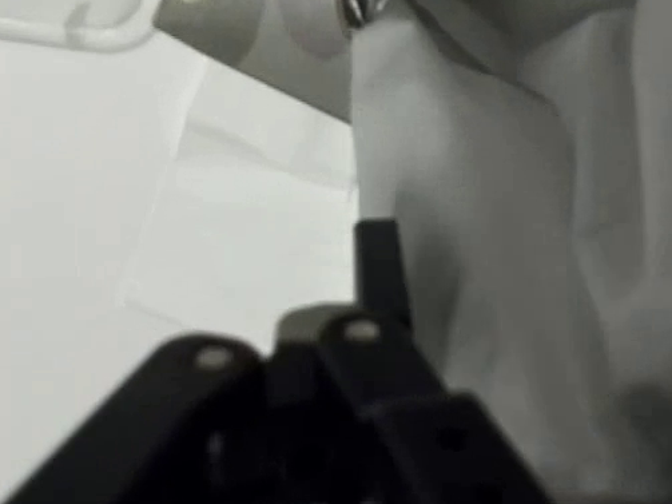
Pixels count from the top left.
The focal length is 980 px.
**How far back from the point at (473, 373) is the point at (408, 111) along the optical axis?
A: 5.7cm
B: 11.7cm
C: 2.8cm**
C

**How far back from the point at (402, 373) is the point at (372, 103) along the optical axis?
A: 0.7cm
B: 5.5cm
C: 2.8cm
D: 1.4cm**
B

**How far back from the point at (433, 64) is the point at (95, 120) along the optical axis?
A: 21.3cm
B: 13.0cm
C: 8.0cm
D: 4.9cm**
A

